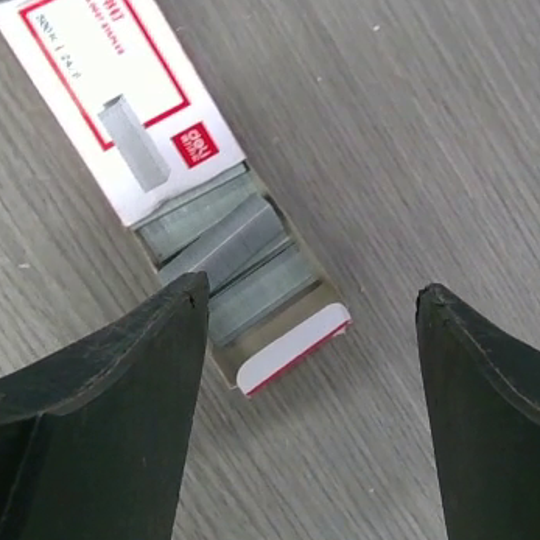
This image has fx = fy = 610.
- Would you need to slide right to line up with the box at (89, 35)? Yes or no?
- No.
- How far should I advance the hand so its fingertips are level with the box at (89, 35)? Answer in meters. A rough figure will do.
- Approximately 0.06 m.
